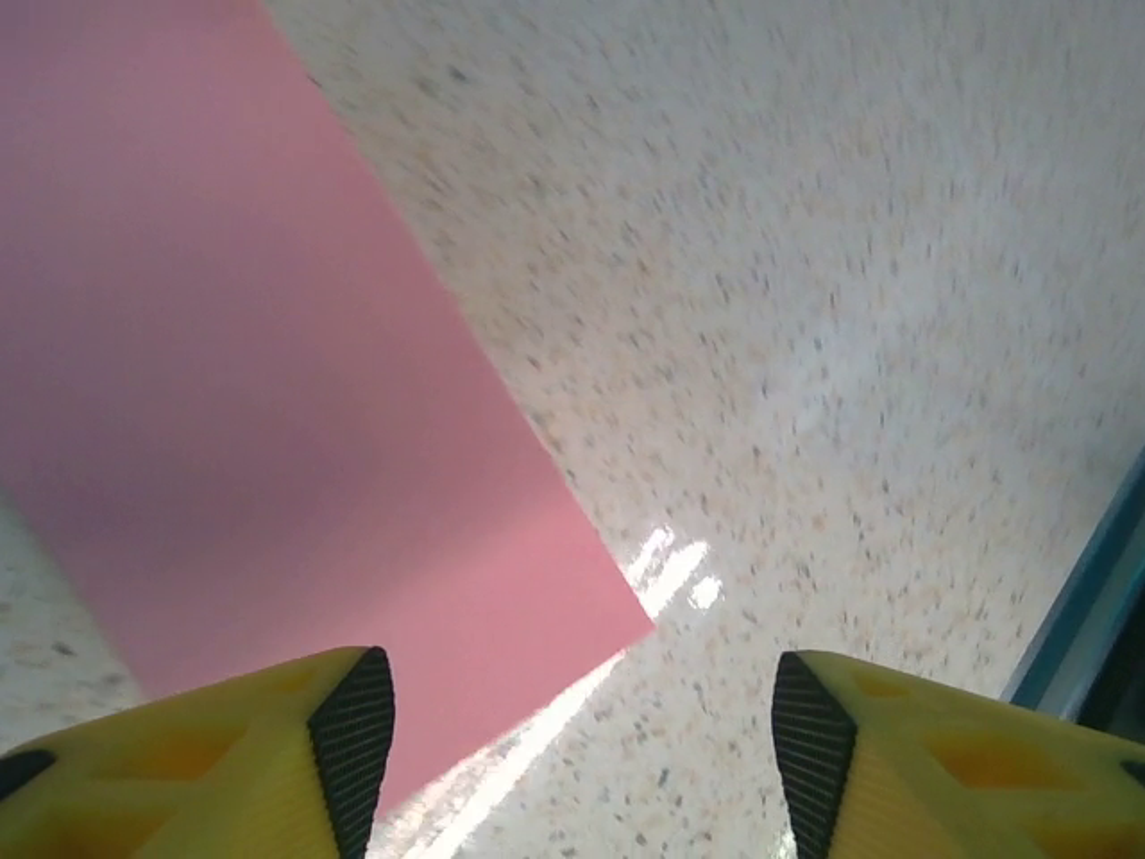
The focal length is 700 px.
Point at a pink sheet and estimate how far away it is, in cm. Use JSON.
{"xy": [269, 451], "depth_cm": 16.8}
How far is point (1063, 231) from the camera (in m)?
0.304
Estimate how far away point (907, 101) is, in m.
0.270
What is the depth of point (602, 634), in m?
0.200
